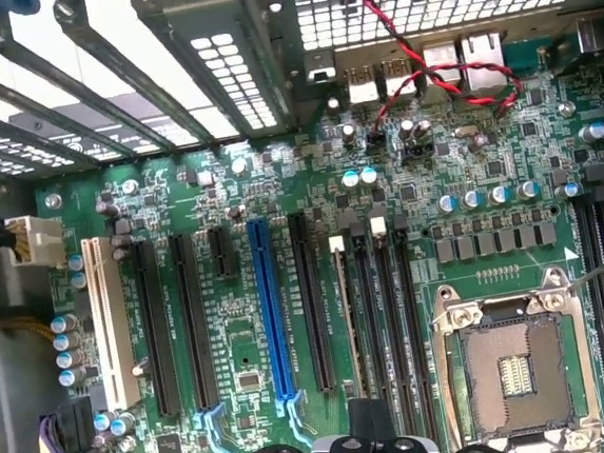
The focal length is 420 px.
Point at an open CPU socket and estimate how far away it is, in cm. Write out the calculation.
Location: (513, 369)
Endpoints: (441, 392), (591, 366)
Size in the image = sqrt((591 - 441)**2 + (392 - 366)**2) = 152 px
Real size ~ 7.8 cm
Distance = focal length * real size / size in the image = 420 * 7.8 / 152 = 21.6 cm
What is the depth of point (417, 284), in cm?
21.5
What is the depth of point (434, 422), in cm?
21.1
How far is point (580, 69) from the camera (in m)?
0.211
